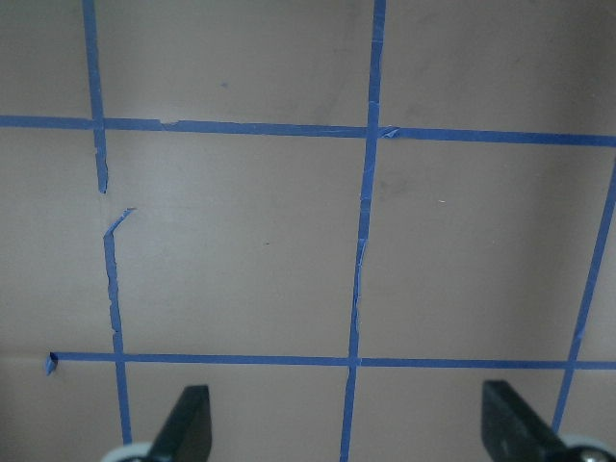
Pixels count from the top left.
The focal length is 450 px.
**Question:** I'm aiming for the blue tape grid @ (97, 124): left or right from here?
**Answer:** left

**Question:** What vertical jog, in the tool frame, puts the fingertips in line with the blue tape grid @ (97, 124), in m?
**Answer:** up 0.128

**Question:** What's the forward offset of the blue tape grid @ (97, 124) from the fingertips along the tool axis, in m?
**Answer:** 0.246

